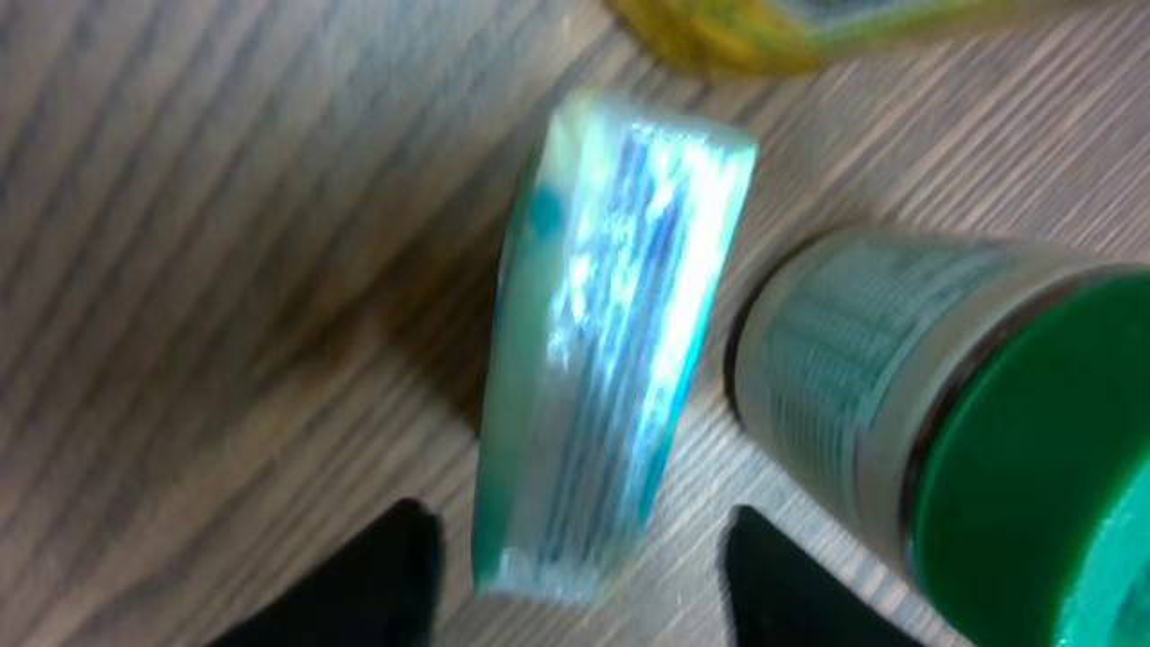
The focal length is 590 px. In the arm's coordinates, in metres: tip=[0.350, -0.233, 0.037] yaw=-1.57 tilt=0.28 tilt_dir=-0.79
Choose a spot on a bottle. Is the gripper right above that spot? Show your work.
Bottle: at (940, 367)
Going straight down, the gripper lands at: (570, 532)
Offset right in the image ≈ 0.054 m
Offset up in the image ≈ 0.030 m
Image right, in the arm's axes = (cos(yaw), sin(yaw)) = (cos(-1.57), sin(-1.57)) = (0.001, -1.000)
Image up, in the arm's axes = (-sin(yaw), cos(yaw)) = (1.000, 0.001)
Move = offset right × image right + offset up × image up = 0.054 × (0.001, -1.000) + 0.030 × (1.000, 0.001) = (0.030, -0.054) m
New position = tip + move = (0.350, -0.233) + (0.030, -0.054) = (0.380, -0.287) m
Length of the move = √(0.030² + (-0.054)²) = 0.062 m
Lined up (within 0.02 m)? 0.062 ≥ 0.02, so no
